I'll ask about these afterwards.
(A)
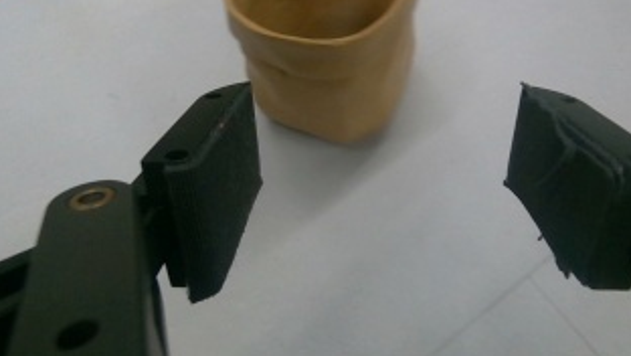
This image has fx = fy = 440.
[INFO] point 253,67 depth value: 0.173 m.
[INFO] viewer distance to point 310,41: 0.139 m.
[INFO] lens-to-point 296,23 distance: 0.213 m.
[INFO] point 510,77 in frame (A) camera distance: 0.216 m.
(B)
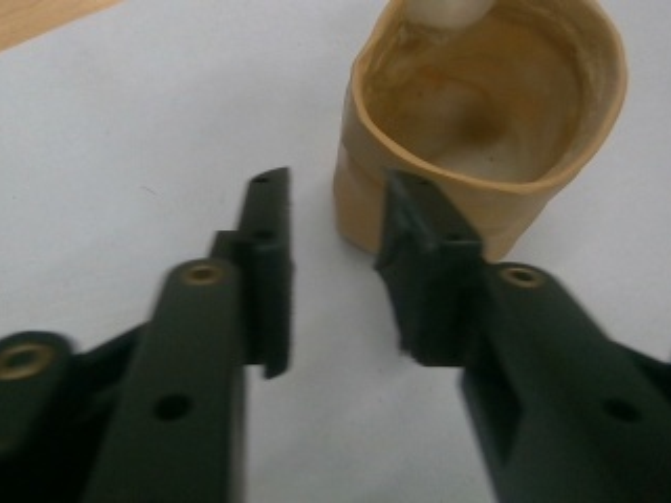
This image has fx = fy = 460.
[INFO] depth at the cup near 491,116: 0.184 m.
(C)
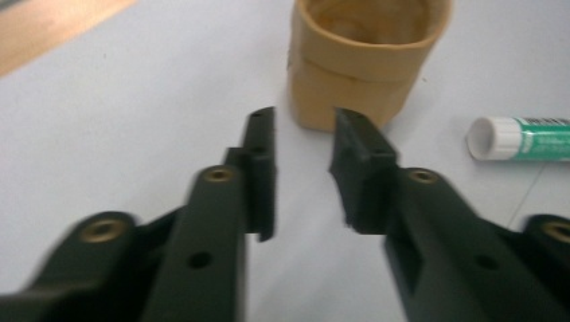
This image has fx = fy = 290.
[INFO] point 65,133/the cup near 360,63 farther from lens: Point 65,133.
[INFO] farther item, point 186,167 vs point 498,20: Point 498,20.
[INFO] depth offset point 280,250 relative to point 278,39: -0.061 m.
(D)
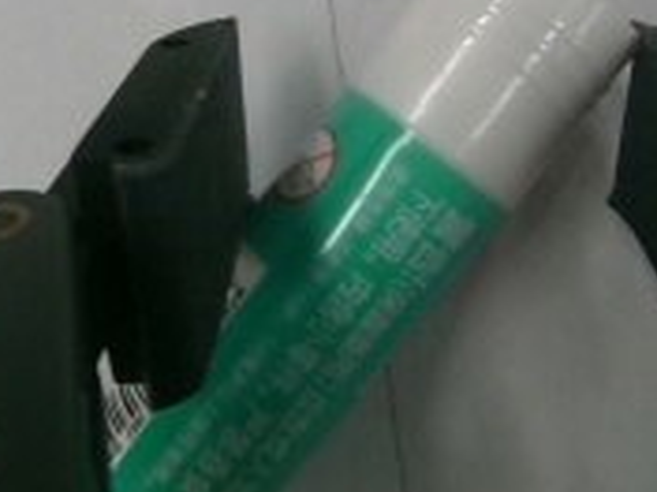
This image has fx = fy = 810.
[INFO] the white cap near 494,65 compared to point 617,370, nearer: The white cap near 494,65.
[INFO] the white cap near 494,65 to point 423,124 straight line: 0.010 m.
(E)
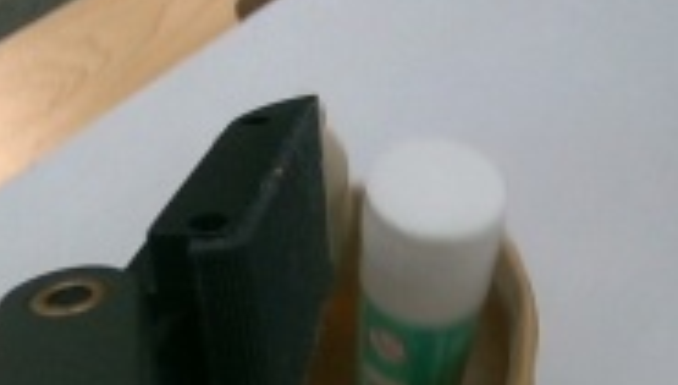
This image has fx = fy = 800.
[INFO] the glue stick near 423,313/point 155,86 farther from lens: Point 155,86.
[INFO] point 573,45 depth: 0.327 m.
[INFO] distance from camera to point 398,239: 0.136 m.
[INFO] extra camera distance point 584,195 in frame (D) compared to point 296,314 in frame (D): 0.020 m.
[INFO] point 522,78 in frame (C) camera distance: 0.198 m.
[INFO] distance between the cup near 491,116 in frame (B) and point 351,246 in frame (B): 0.076 m.
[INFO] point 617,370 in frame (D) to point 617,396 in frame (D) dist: 0.003 m.
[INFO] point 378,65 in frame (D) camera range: 0.093 m.
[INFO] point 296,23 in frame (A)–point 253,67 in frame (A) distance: 0.053 m.
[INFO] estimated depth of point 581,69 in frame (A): 0.213 m.
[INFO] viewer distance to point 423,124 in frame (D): 0.088 m.
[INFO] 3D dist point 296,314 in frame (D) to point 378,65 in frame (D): 0.030 m.
